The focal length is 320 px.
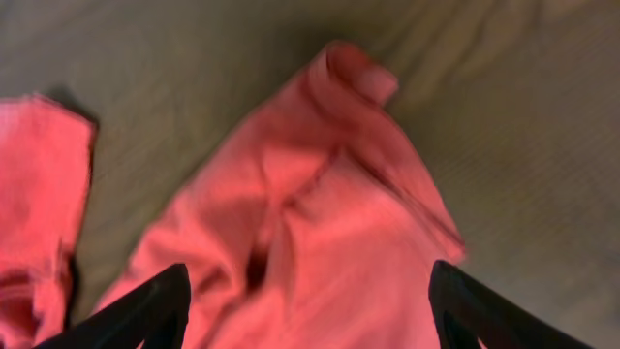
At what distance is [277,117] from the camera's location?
223mm

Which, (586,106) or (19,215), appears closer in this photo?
(586,106)

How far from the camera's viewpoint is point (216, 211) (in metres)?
0.220

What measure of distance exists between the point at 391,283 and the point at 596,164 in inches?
5.80

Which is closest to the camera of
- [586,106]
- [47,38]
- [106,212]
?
[586,106]

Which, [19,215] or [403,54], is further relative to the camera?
[19,215]

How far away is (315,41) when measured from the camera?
0.753ft

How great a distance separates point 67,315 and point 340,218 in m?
0.230

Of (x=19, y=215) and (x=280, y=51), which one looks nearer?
(x=280, y=51)

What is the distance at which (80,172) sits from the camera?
0.831 feet

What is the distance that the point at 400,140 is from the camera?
214 millimetres

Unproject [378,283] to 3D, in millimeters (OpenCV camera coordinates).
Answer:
(48, 74, 210)

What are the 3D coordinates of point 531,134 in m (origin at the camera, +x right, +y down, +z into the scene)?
(0.145, -0.025, 0.201)

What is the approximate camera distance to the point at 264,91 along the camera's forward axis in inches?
9.18

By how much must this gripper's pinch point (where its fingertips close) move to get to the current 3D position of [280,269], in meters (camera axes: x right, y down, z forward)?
(-0.018, 0.032, 0.124)

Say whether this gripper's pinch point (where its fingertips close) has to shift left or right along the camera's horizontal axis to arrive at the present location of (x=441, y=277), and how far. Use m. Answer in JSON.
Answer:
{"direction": "right", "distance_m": 0.038}

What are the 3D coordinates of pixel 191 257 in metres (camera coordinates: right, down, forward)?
(-0.082, 0.060, 0.223)

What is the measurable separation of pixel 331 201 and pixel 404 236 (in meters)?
0.054

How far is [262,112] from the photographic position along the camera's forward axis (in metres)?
0.226

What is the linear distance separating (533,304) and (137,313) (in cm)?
22.4

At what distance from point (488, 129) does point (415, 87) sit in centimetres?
5.5

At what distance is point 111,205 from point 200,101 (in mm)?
108

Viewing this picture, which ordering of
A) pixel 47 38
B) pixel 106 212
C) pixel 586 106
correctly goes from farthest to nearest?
pixel 47 38
pixel 106 212
pixel 586 106

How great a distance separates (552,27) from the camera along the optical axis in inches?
8.01

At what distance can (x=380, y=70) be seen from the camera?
0.220 meters

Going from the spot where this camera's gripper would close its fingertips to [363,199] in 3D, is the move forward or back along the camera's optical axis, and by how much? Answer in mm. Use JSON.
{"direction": "forward", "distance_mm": 118}

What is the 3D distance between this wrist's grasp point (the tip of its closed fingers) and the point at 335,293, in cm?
13.0
